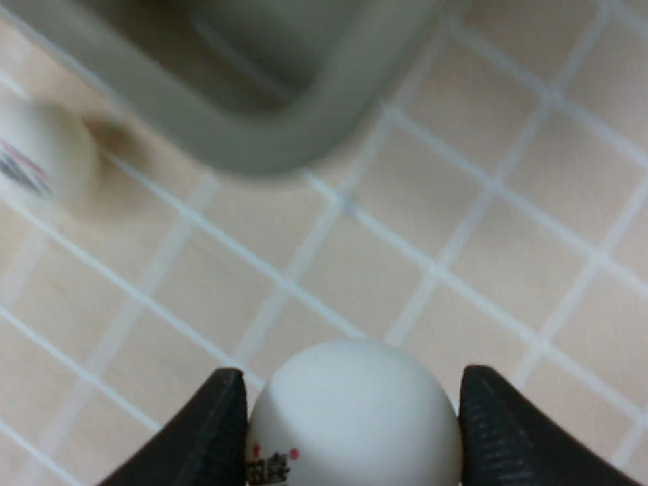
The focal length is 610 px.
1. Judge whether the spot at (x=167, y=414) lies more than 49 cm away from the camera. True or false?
False.
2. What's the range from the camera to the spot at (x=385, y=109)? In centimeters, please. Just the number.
24.6
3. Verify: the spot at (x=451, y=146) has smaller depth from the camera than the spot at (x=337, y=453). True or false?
False.
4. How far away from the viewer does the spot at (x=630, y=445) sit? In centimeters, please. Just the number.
23.8
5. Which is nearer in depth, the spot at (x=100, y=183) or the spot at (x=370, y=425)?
spot at (x=370, y=425)
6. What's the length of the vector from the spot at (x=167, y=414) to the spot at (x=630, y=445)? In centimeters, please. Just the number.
18.6
